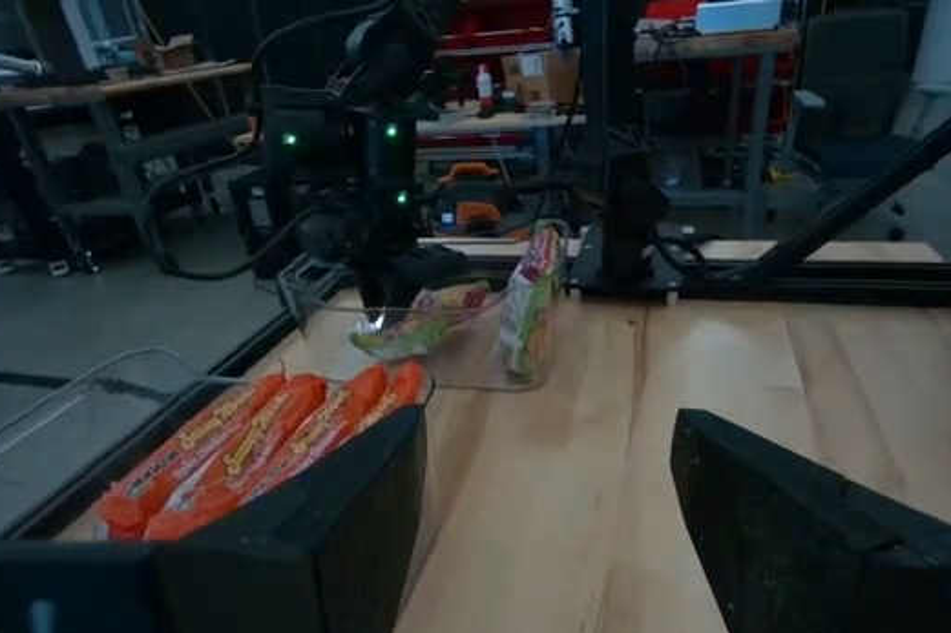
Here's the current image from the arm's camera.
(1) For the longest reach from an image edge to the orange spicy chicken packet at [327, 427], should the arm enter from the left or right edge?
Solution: Right
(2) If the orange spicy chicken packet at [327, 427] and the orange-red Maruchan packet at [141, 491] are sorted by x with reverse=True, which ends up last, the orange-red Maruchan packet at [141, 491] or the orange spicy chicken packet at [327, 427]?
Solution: The orange-red Maruchan packet
